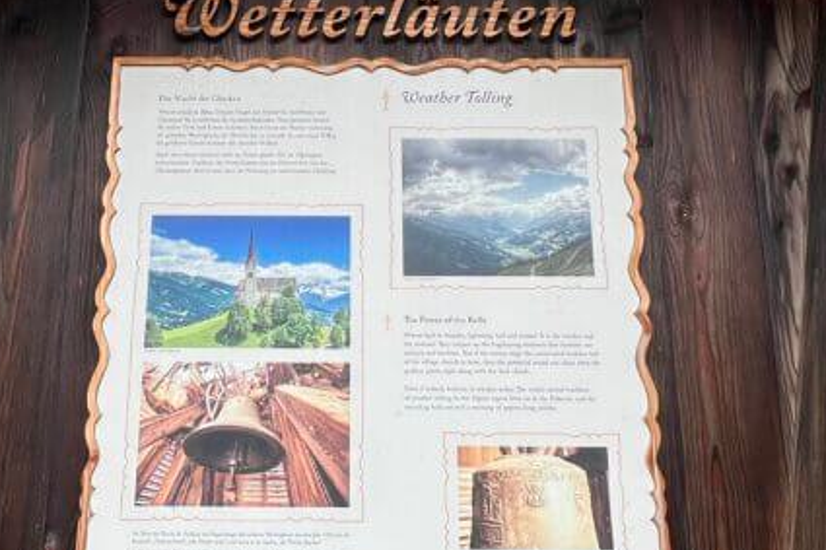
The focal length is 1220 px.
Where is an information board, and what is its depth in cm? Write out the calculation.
Pixel: (374, 337)
Edges: (103, 284), (652, 391)
Span in pixels = sqrt((652 - 103)^2 + (391 - 284)^2) = 559 px
Real span ≈ 61.4 cm
Depth = focal length * real span / span in pixels = 1220 * 61.4 / 559 = 134.0 cm
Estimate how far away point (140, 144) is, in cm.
137.8
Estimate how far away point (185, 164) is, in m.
1.376
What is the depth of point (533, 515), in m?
1.301
